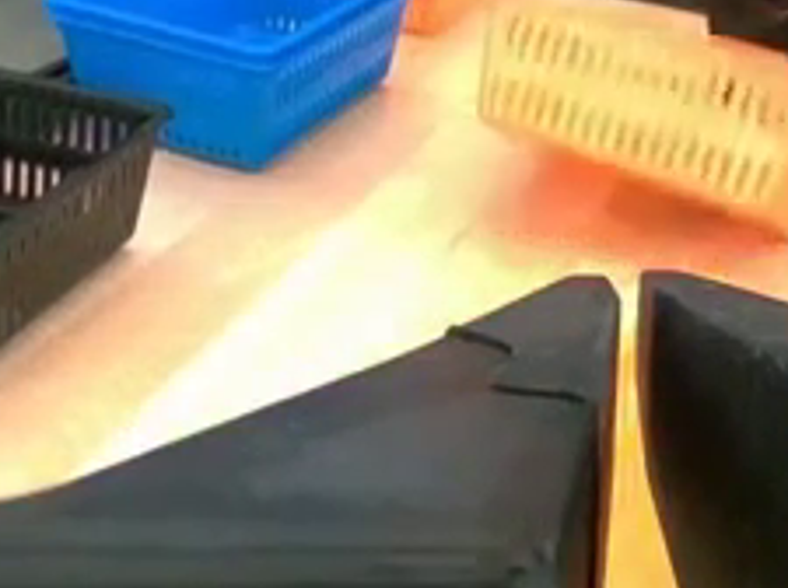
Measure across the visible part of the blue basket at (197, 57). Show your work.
Physical size ≈ 17.6 cm
Edges: (45, 1), (384, 76)
Size in pixels = √((384 − 45)² + (76 − 1)²) = 347 px
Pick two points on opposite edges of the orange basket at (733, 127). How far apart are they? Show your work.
Physical size ≈ 6.2 cm
Edges: (646, 180), (695, 33)
Size in pixels = √((695 − 646)² + (180 − 33)²) = 155 px
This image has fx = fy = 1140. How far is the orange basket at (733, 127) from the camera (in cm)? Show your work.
Depth = focal length × physical size ÷ size in pixels = 1140 × 6.2 ÷ 155 = 45.6 cm
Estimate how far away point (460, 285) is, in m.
0.449
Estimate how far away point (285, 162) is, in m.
0.534
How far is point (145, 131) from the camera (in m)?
0.431
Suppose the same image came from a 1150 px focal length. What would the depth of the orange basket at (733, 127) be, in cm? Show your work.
Depth = focal length × physical size ÷ size in pixels = 1150 × 6.2 ÷ 155 = 46.0 cm
